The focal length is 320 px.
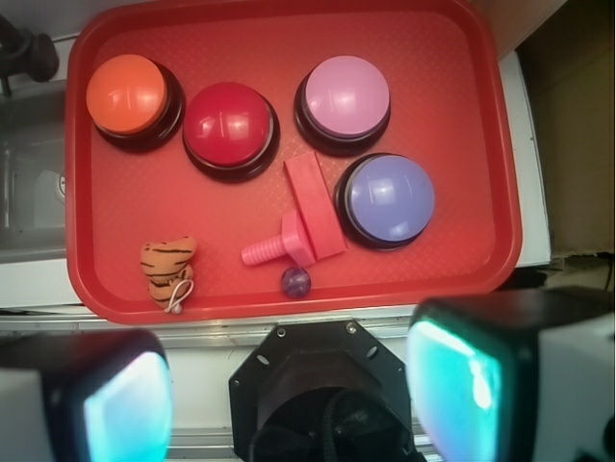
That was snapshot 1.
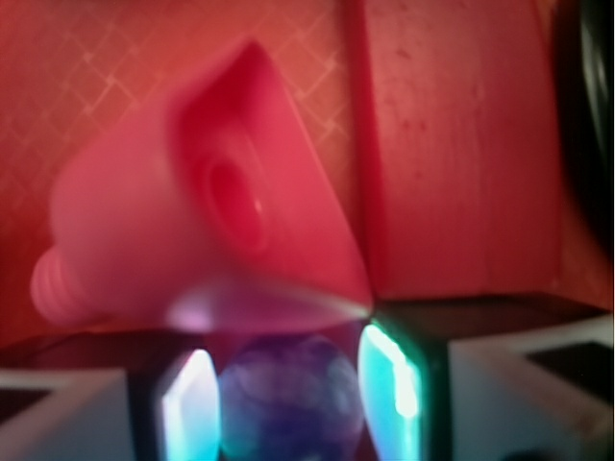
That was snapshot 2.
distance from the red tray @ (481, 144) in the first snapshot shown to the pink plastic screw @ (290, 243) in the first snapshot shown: 21.2 cm
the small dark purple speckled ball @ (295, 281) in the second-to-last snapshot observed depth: 26.3 cm
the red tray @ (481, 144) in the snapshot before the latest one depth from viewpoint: 29.5 cm
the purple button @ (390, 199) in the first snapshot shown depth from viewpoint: 25.4 cm
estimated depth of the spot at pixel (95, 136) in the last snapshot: 6.0 cm
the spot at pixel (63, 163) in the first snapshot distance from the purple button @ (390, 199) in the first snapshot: 29.8 cm
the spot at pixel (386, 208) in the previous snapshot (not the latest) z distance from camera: 25.5 cm
